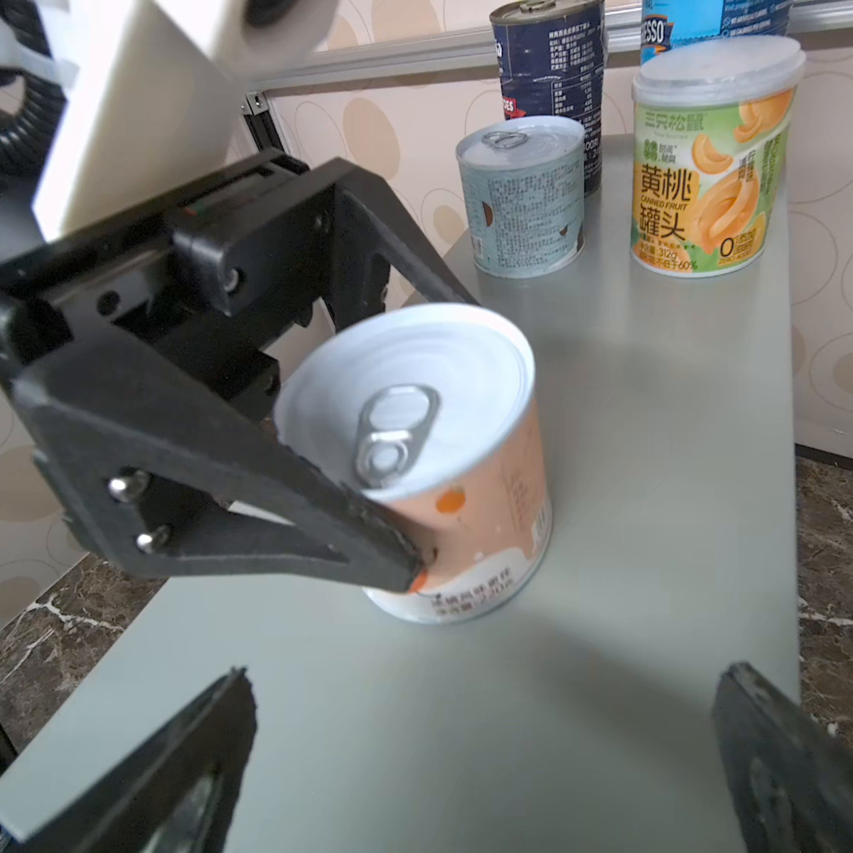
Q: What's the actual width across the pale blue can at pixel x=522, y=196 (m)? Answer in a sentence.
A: The real-world width of the pale blue can at pixel x=522, y=196 is close to 0.068 m.
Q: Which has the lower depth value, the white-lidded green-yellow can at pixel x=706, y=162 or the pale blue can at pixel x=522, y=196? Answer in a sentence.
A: Measured from the camera, the closer of the white-lidded green-yellow can at pixel x=706, y=162 and the pale blue can at pixel x=522, y=196 is the white-lidded green-yellow can.
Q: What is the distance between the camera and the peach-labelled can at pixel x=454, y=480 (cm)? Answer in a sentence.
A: The estimated depth of the peach-labelled can at pixel x=454, y=480 from the camera is 11.2 cm.
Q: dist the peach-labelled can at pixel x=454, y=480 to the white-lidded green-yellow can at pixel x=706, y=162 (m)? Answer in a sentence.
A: The straight-line distance between the peach-labelled can at pixel x=454, y=480 and the white-lidded green-yellow can at pixel x=706, y=162 is 0.202 m.
